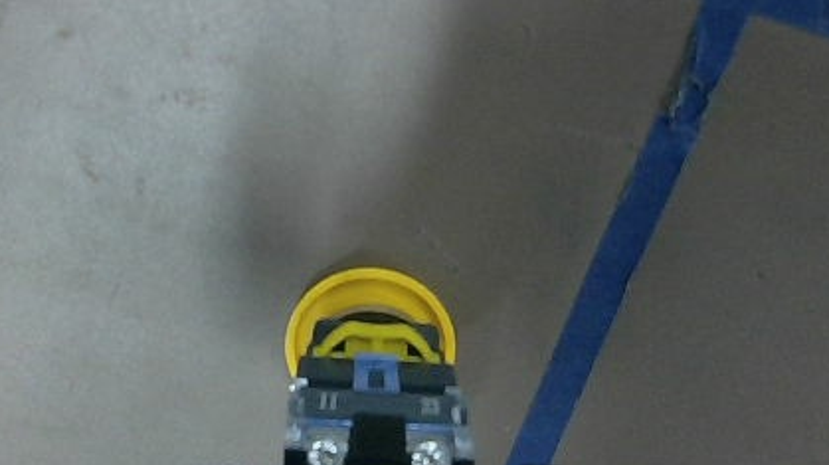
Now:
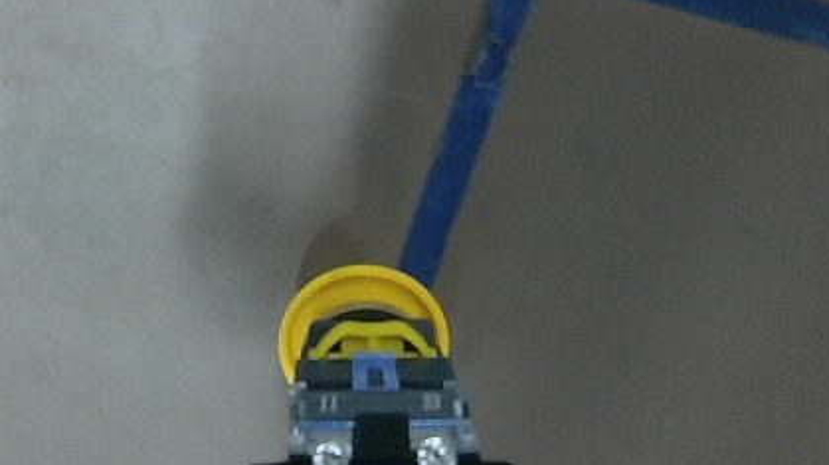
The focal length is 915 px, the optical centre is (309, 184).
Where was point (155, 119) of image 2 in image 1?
[324, 142]
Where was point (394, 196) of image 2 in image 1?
[568, 237]
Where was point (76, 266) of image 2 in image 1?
[228, 287]
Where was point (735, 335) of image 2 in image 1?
out of view
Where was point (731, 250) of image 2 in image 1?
out of view
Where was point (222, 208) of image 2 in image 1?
[385, 238]
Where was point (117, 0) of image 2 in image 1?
[297, 17]
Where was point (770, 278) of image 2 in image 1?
out of view
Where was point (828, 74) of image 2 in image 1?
out of view
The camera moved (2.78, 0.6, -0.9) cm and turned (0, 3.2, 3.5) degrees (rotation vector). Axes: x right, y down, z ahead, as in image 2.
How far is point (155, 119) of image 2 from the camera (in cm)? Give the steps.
Match in image 1: (324, 142)
Lens distortion: small
With the camera's turn undone = (324, 142) rotated by (0, -3.2, -3.5) degrees = (270, 143)
Shift in x = 270 − 155 = 115 px
Pixels from centre = 270 − 309 = -39 px
Depth = (focal length × move right − pixels from centre × move ahead) ÷ shift = (915 × 2.78 − (-39) × (-0.9)) ÷ 115 = (2543.7 − 35.1) ÷ 115 = 2508.6 ÷ 115 = 21.8 cm
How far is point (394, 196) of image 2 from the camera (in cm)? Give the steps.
Match in image 1: (568, 237)
Lens distortion: small
With the camera's turn undone = (568, 237) rotated by (0, -3.2, -3.5) degrees = (516, 222)
Shift in x = 516 − 394 = 122 px
Pixels from centre = 516 − 309 = 207 px
Depth = (focal length × move right − pixels from centre × move ahead) ÷ shift = (915 × 2.78 − 207 × (-0.9)) ÷ 122 = (2543.7 − (-186.3)) ÷ 122 = 2730 ÷ 122 = 22.4 cm
